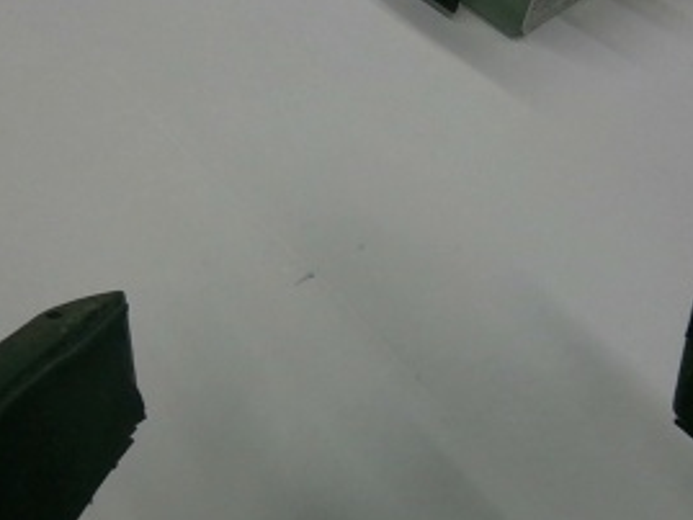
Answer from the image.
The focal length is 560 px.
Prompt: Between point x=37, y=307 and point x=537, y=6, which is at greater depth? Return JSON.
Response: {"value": "point x=537, y=6"}

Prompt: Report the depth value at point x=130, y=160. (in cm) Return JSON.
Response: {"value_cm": 18.0}

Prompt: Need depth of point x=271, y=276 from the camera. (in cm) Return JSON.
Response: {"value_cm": 16.0}

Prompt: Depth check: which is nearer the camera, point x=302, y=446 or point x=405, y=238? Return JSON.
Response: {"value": "point x=302, y=446"}

